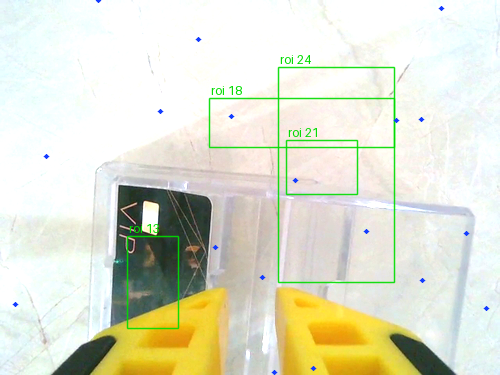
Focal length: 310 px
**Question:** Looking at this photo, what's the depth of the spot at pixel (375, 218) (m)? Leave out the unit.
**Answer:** 0.148

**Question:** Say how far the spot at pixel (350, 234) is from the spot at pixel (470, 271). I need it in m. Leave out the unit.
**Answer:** 0.071

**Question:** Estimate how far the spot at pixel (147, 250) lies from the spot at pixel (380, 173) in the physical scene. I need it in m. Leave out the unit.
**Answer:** 0.110

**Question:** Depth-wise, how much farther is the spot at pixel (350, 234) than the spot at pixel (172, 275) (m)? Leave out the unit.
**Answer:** 0.028

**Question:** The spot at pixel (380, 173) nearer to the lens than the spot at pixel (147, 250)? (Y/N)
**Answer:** N

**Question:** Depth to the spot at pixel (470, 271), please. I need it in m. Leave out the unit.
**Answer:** 0.158

